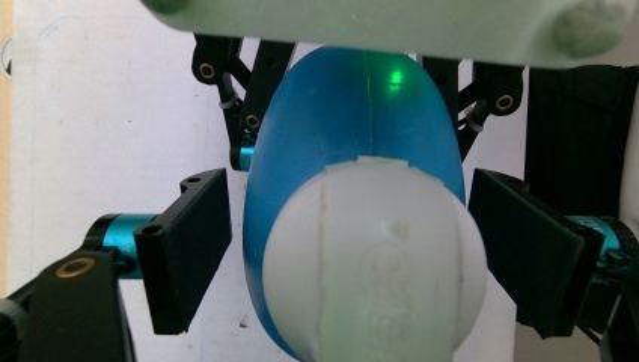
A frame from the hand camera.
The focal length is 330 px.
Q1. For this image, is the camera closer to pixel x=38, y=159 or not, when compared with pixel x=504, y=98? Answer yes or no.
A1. no

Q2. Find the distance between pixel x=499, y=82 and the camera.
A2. ~6.6 inches

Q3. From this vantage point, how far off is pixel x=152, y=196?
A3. ~12.5 inches

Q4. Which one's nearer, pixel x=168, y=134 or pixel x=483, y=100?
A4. pixel x=483, y=100

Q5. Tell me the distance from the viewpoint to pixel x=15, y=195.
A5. ~12.8 inches

